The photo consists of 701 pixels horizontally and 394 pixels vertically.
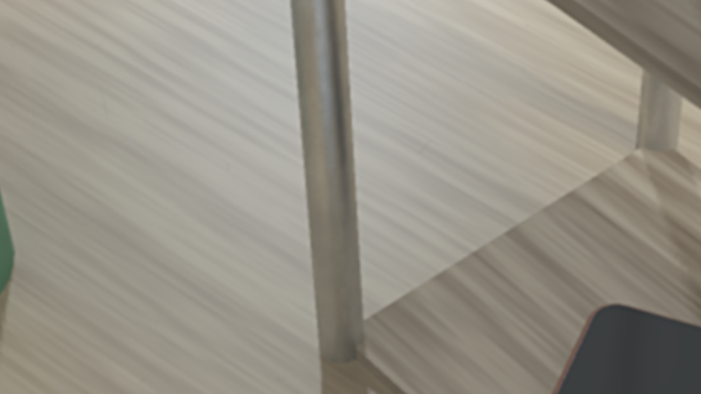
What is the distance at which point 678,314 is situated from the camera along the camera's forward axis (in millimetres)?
681

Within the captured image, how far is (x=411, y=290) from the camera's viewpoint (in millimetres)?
695

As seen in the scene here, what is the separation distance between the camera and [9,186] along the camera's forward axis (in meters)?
0.751

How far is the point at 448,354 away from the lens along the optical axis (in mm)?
672

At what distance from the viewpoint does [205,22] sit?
0.818 metres

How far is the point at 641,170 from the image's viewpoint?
0.735 metres

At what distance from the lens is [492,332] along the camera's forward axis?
2.227ft

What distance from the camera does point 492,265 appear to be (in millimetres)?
702

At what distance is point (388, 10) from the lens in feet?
2.686
